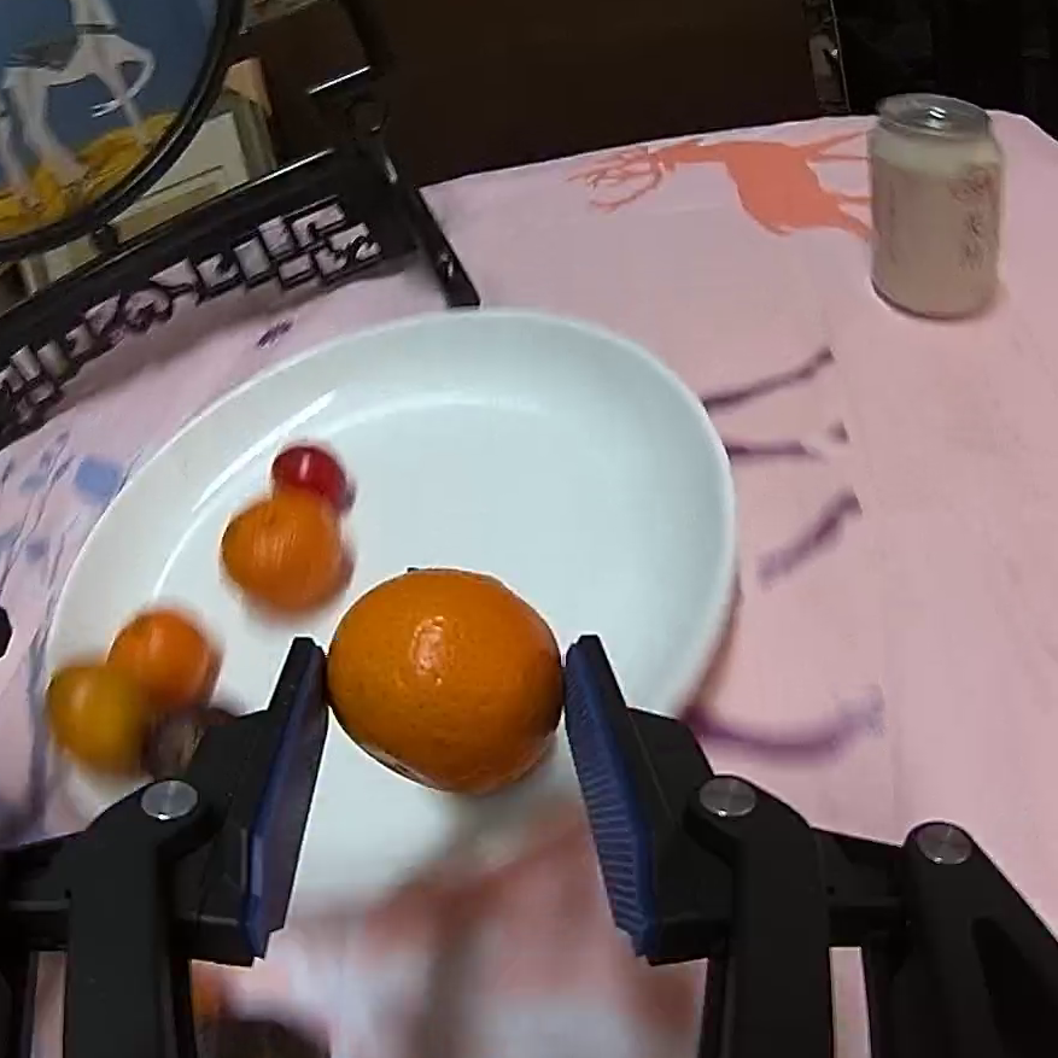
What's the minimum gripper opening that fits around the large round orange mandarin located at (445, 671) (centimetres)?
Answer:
3.8 centimetres
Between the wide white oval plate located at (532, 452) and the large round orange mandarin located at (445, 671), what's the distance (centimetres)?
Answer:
18.8 centimetres
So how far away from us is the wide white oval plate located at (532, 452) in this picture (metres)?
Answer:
0.289 metres
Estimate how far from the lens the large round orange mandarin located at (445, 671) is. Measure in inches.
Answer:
4.3 inches
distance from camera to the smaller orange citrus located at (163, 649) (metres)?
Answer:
0.236 metres
